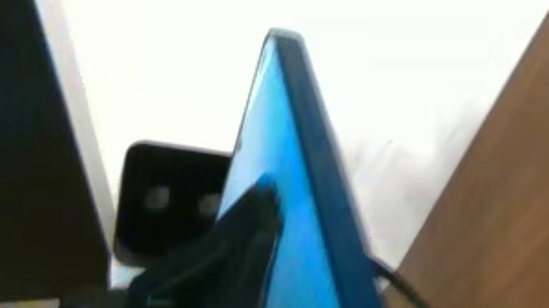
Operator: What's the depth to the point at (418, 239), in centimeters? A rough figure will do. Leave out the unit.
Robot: 76
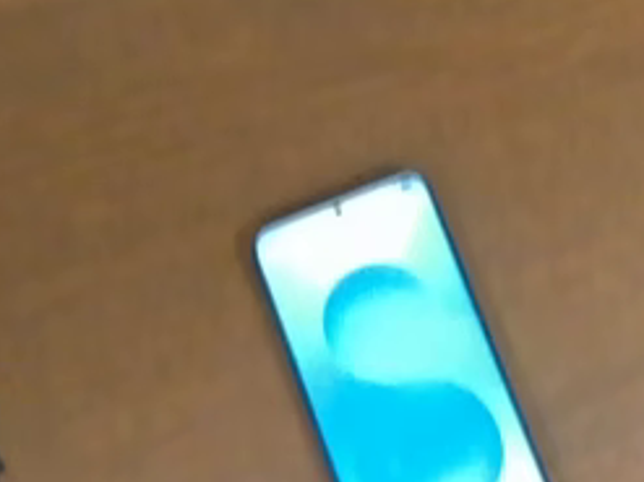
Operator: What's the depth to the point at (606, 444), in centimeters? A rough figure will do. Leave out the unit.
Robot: 33
